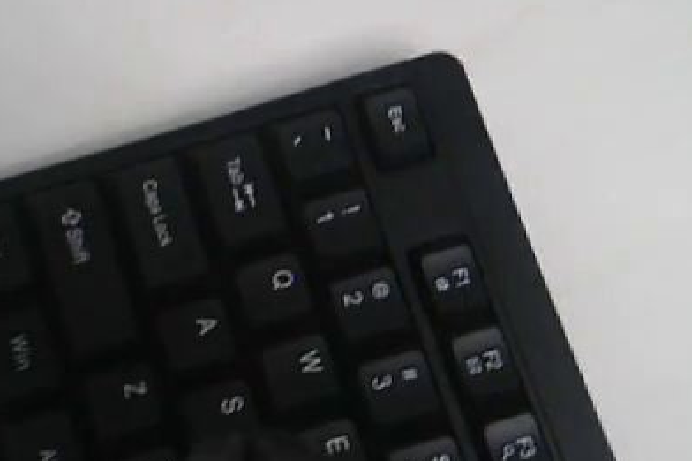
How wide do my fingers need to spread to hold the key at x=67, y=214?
1.5 centimeters
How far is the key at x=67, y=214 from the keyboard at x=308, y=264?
5.4 centimeters
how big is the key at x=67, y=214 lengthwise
3.8 centimeters
